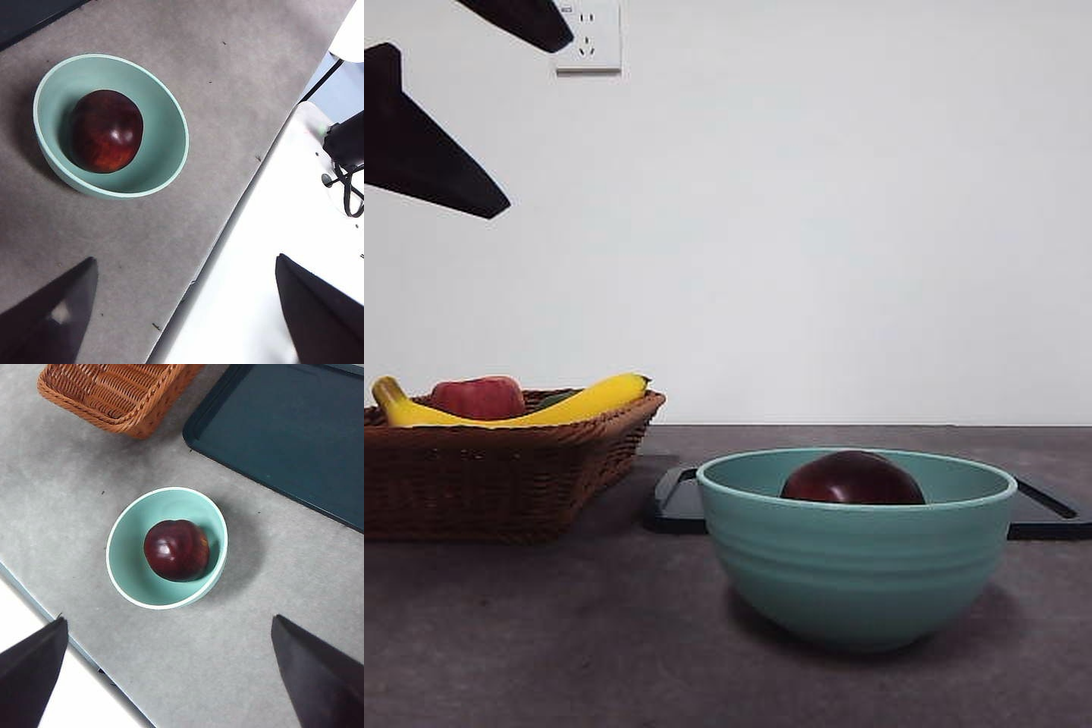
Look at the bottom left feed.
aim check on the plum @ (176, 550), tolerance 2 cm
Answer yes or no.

No

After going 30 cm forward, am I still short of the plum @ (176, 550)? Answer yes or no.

No

